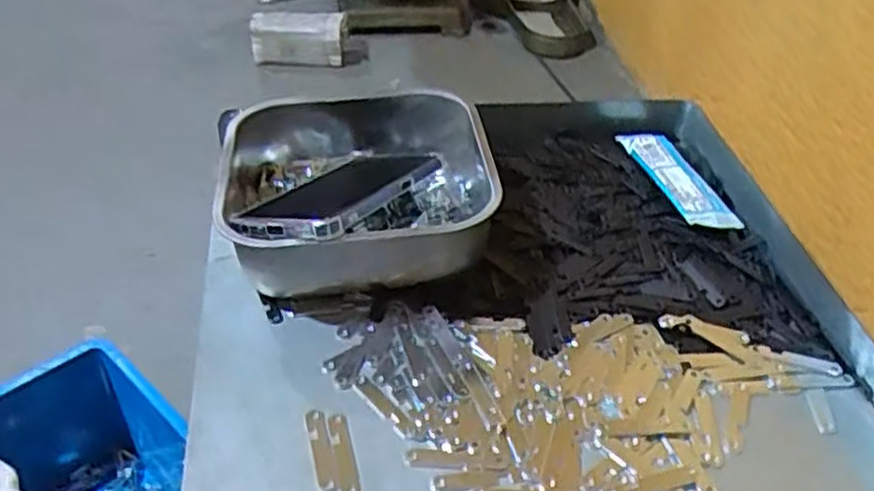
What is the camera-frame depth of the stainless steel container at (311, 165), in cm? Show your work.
Edges: (214, 194), (503, 192)
Actual span across the line of sight ≈ 20.2 cm
Span in the image = √((503 - 214)² + (194 - 192)²) = 289 px
Focal length ≈ 780 px
Distance = focal length × actual span / span in the image = 780 × 20.2 / 289 = 54.5 cm
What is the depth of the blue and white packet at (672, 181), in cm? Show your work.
Edges: (615, 137), (744, 227)
Actual span across the line of sight ≈ 12.3 cm
Span in the image = √((744 - 615)² + (227 - 137)²) = 157 px
Distance = focal length × actual span / span in the image = 780 × 12.3 / 157 = 61.1 cm
